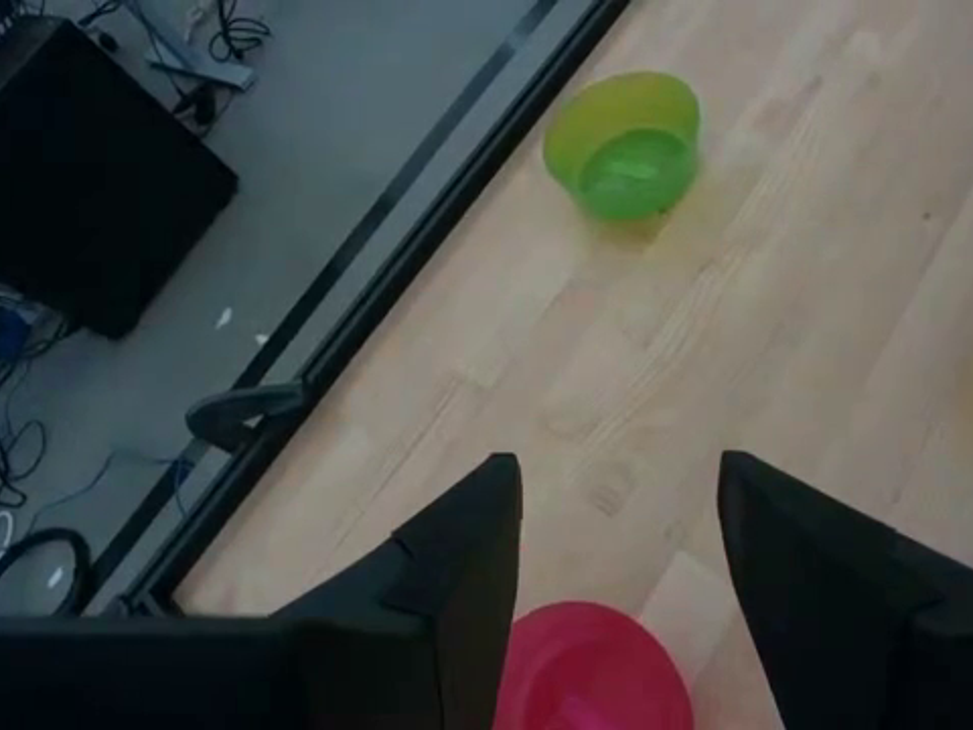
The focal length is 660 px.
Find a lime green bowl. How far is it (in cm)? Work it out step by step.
Pixel: (627, 128)
Edge pixels: (544, 146), (696, 146)
Apparent size = 696 - 544 = 152 px
Actual size: about 11.7 cm
Distance = focal length * actual size / apparent size = 660 * 11.7 / 152 = 50.8 cm
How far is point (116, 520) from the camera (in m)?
1.557
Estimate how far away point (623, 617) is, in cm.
36.1
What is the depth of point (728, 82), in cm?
53.4
